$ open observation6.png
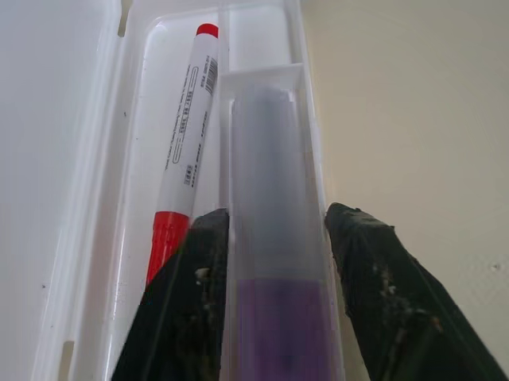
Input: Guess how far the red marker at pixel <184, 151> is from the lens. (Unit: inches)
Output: 5 in
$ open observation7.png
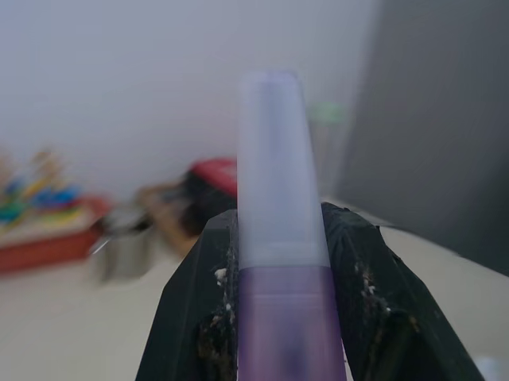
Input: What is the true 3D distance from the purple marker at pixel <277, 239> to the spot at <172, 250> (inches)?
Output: 15 in
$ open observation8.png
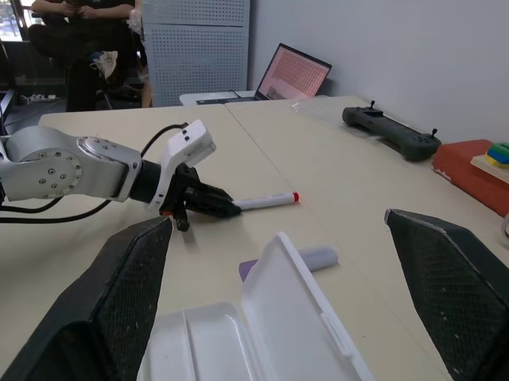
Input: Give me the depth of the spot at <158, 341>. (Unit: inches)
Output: 10 in
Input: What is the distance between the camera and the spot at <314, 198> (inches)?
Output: 18 in
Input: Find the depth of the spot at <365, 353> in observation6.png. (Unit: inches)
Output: 3 in
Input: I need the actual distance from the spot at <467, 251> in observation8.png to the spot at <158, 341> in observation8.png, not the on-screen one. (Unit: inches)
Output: 10 in
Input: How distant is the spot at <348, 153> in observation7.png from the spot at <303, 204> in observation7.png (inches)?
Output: 35 in
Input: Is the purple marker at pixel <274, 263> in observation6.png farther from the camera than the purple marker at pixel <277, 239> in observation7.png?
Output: yes
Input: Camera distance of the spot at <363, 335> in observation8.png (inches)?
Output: 11 in
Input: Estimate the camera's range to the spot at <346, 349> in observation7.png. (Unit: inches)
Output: 3 in
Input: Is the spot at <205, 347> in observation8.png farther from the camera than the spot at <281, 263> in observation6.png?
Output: yes
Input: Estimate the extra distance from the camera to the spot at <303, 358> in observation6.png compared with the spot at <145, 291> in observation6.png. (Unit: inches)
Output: 1 in
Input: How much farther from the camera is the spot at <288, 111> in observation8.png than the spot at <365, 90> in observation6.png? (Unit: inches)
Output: 24 in
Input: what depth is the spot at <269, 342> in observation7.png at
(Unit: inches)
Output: 3 in
